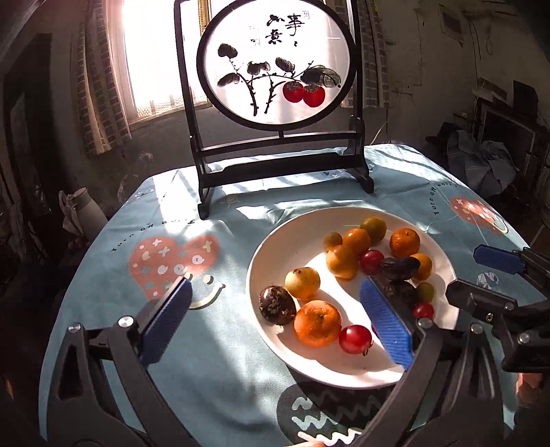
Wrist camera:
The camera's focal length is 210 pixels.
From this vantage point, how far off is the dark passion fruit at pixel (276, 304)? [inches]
Roughly 7.4 inches from the viewpoint.
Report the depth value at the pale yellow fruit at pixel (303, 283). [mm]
It's about 209 millimeters away.
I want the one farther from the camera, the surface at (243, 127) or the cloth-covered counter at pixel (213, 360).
The more distant is the surface at (243, 127).
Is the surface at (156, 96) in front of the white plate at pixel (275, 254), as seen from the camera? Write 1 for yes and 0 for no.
0
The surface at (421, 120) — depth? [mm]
963 millimeters from the camera.
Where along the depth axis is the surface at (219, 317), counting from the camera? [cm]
The depth is 22.1 centimeters.
